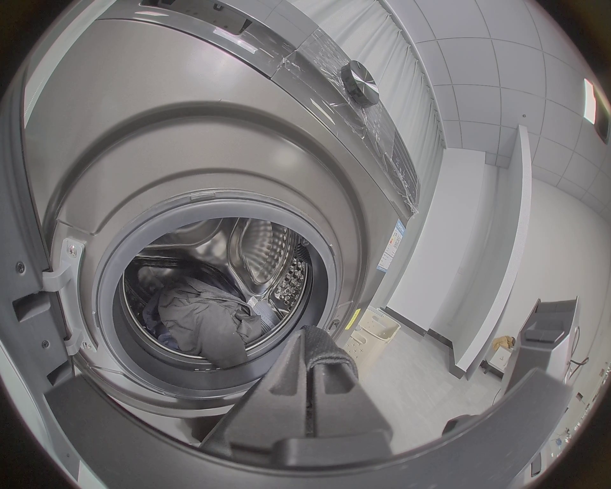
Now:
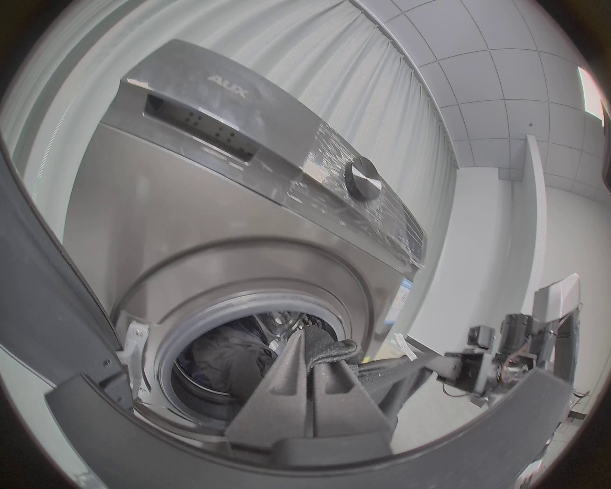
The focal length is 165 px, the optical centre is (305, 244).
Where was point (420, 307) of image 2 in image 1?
[399, 279]
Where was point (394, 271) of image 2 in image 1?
[390, 205]
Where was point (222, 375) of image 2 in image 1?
[192, 334]
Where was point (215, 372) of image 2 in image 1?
[184, 331]
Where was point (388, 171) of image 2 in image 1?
hidden
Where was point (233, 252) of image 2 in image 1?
[204, 127]
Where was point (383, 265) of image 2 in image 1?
[380, 192]
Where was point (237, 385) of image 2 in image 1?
[209, 345]
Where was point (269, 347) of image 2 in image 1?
[248, 303]
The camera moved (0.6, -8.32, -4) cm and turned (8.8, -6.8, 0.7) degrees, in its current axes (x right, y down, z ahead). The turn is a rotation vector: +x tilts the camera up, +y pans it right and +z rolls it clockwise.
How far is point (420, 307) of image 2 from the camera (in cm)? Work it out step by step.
Same point in image 1: (399, 279)
Lens distortion: too large to triangulate
Depth ≈ 192.8 cm
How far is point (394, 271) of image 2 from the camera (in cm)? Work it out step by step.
Same point in image 1: (390, 205)
Lens distortion: too large to triangulate
Depth ≈ 29.6 cm
